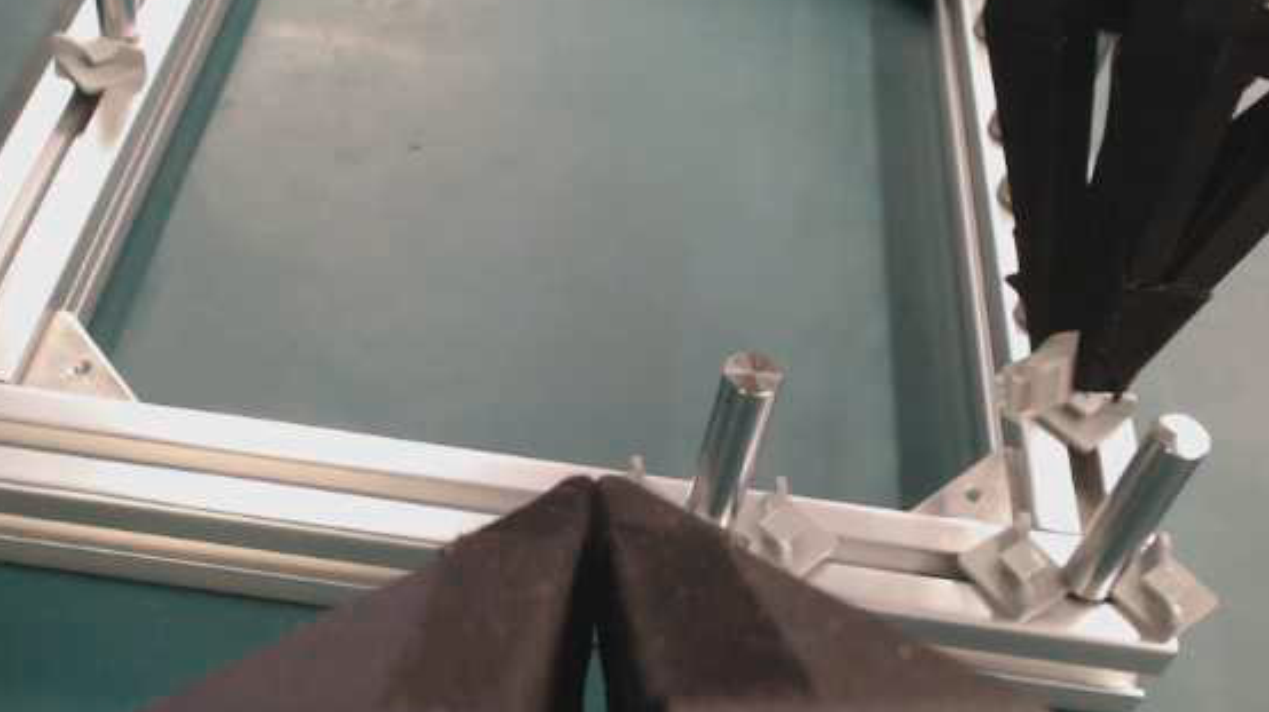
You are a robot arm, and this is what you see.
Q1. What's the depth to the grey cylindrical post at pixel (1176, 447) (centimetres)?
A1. Roughly 29.2 centimetres.

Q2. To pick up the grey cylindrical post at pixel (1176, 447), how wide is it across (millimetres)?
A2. I'd say 11 millimetres.

